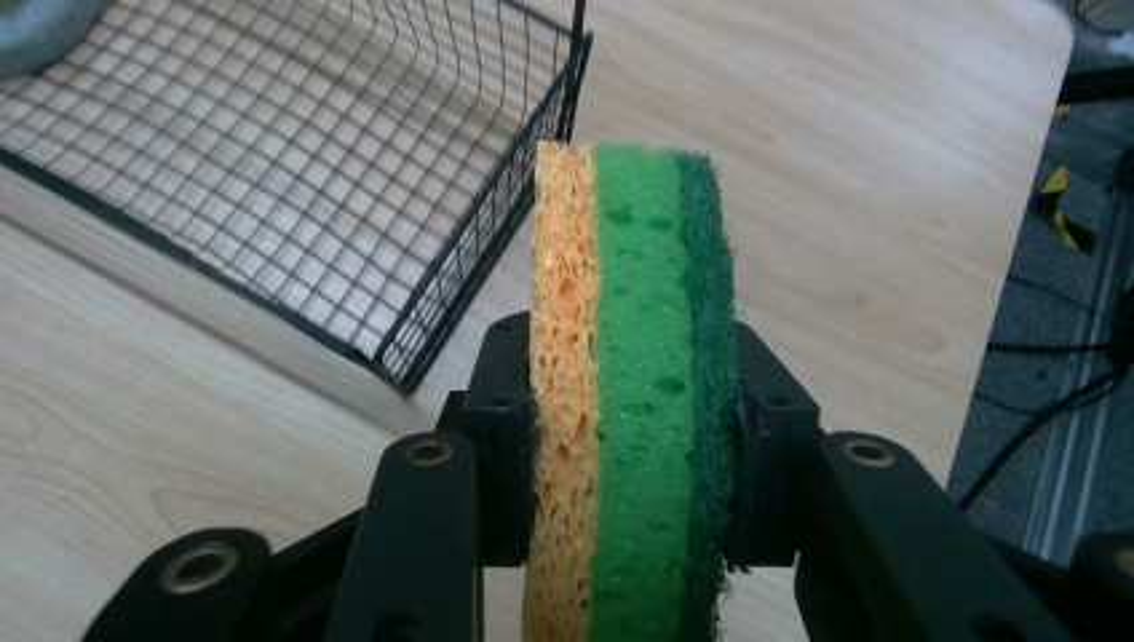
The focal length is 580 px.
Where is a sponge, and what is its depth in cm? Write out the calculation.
Position in the image: (632, 306)
Endpoints: (535, 391), (730, 395)
Size in the image = sqrt((730 - 535)^2 + (395 - 391)^2) = 195 px
Actual size: about 2.5 cm
Distance from the camera = focal length * actual size / size in the image = 580 * 2.5 / 195 = 7.4 cm
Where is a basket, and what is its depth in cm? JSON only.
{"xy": [292, 137], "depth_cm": 27.2}
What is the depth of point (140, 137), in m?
0.265
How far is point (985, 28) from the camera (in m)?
0.341
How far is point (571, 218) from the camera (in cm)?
7.9
